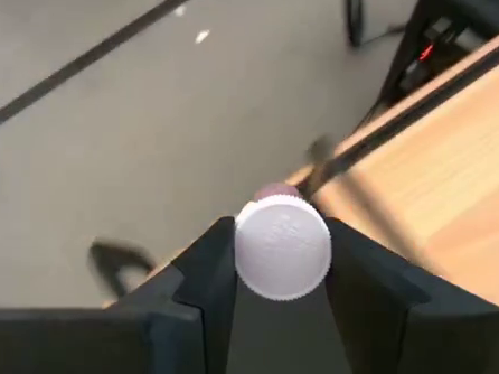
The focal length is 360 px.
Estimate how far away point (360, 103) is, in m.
1.321
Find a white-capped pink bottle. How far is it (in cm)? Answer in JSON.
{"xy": [281, 246], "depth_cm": 9.2}
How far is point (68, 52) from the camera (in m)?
1.589
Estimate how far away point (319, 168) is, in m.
0.390
